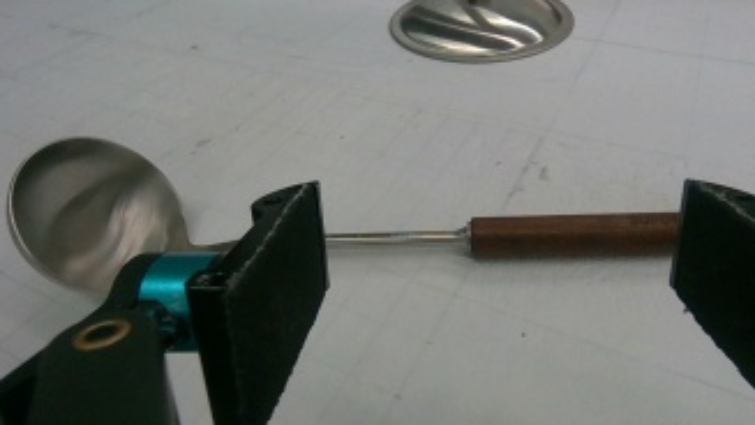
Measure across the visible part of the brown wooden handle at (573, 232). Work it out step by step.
True size ≈ 1.7 cm
Edge pixels: (573, 215), (574, 254)
Apparent size = sqrt((574 - 573)^2 + (254 - 215)^2) = 39 px
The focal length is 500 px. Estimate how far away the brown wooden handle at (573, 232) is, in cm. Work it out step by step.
Distance from the camera = focal length * true size / apparent size = 500 * 1.7 / 39 = 21.8 cm
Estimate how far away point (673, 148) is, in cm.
27.1
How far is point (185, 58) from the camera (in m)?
0.383
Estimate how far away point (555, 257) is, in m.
0.218
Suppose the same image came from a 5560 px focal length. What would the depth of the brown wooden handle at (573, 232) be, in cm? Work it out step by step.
Distance from the camera = focal length * true size / apparent size = 5560 * 1.7 / 39 = 242.4 cm
